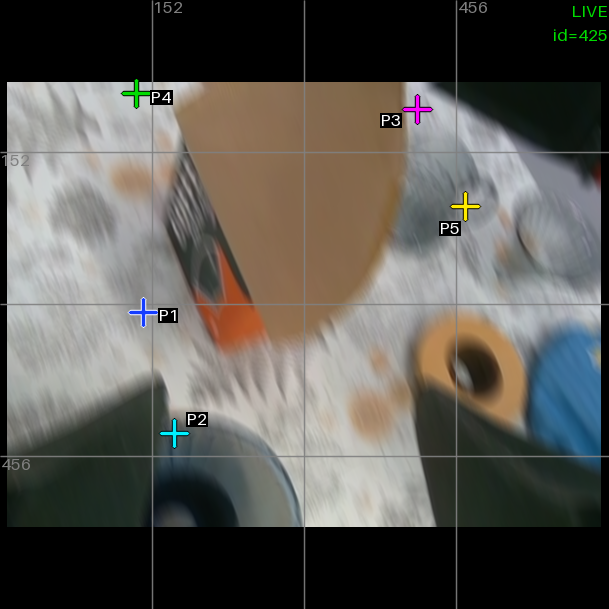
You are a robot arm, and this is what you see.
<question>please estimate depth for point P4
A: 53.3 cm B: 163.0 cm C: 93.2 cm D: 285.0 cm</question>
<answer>A</answer>
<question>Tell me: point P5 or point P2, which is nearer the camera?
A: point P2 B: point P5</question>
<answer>A</answer>
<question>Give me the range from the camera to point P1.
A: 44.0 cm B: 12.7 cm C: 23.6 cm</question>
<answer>A</answer>
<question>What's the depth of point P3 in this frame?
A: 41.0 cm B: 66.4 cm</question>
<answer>B</answer>
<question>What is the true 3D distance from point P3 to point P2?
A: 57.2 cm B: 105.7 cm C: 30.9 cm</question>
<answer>A</answer>
